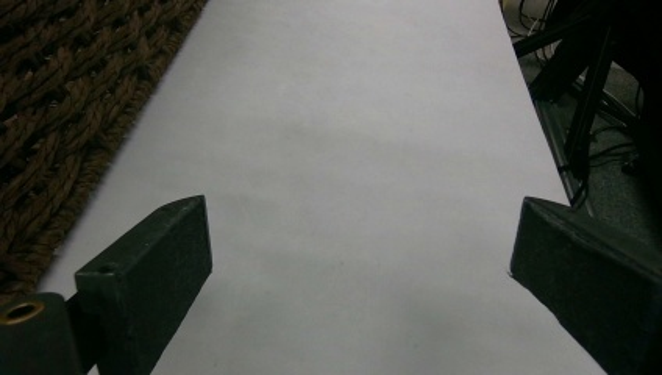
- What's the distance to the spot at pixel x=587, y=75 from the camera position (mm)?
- Maybe 1032 mm.
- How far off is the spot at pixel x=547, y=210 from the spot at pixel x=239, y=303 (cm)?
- The distance is about 10.8 cm.
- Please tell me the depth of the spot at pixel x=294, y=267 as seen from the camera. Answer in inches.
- It's 5.6 in away.
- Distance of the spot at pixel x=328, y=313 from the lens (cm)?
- The camera is 13.2 cm from the spot at pixel x=328, y=313.
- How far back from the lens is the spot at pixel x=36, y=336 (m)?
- 0.051 m or so.
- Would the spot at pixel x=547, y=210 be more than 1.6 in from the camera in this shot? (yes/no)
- yes
